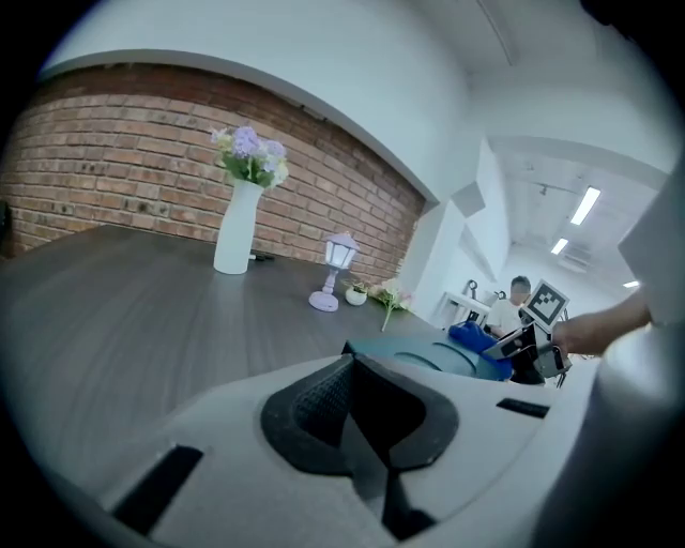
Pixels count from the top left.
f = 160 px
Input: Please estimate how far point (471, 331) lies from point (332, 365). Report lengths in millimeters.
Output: 304
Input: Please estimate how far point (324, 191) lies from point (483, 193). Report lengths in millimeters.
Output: 1209
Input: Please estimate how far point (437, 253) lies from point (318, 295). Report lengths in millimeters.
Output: 1042
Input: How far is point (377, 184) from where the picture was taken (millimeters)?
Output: 845
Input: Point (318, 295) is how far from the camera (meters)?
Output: 0.381
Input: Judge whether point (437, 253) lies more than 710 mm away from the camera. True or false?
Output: true
